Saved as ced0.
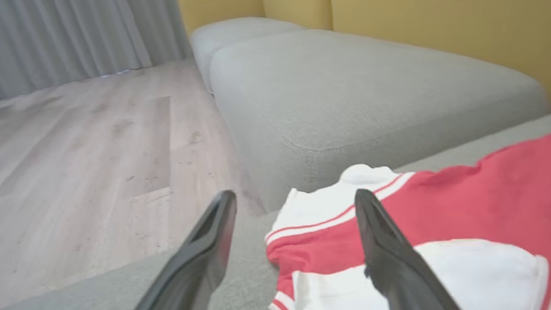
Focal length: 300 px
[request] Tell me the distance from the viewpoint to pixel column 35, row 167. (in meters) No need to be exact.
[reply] Pixel column 35, row 167 sits about 1.4 m away.
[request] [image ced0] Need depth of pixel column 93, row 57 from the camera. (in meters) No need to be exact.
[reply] 3.0 m.
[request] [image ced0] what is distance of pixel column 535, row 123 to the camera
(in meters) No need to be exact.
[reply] About 0.4 m from the camera.
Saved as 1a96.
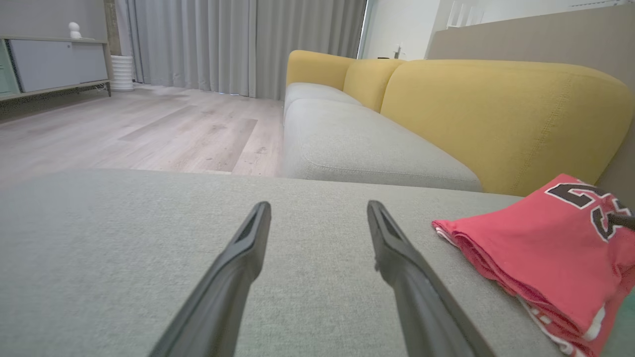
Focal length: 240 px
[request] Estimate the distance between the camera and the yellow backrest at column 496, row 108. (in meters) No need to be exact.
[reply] Roughly 0.7 m.
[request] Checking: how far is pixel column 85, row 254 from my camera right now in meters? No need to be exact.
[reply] Close to 0.2 m.
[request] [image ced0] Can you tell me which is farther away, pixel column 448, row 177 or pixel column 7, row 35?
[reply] Pixel column 7, row 35 is farther.
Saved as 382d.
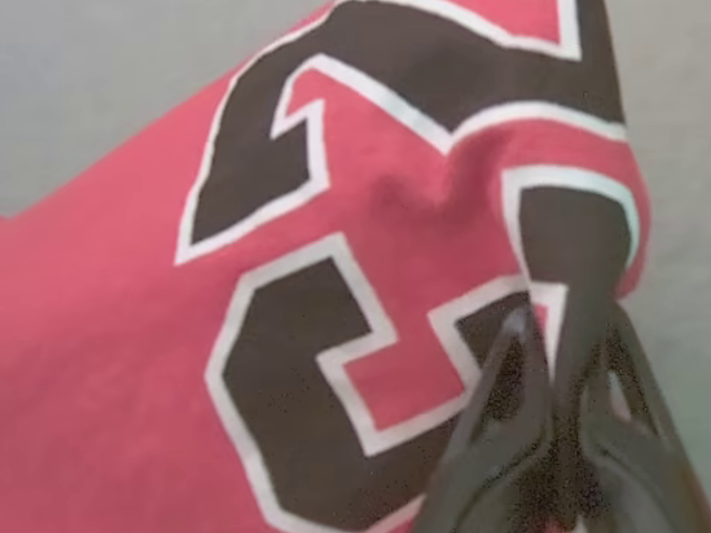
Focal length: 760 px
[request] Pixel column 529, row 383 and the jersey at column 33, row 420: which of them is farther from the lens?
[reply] The jersey at column 33, row 420, by depth.
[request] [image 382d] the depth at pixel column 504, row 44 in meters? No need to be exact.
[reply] Looks like 0.1 m.
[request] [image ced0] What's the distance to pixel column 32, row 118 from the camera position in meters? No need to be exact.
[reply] Its depth is about 2.1 m.
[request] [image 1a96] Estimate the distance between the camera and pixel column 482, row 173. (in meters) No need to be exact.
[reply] It's about 0.7 m away.
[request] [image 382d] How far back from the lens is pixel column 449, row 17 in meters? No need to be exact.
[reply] 0.1 m.
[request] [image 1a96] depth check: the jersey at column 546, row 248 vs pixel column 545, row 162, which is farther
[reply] Pixel column 545, row 162, it's more distant.
